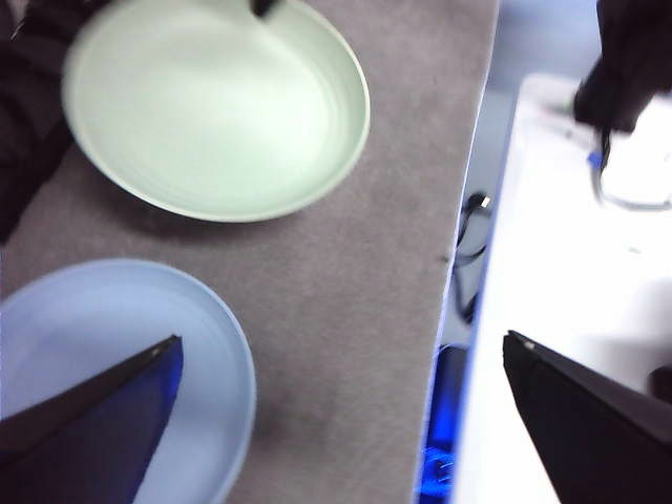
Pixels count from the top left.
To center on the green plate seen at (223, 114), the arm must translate left.
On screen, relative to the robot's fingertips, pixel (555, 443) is lower.
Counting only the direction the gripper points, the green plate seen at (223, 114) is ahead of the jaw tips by 12.0 in.
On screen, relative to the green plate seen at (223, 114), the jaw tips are lower.
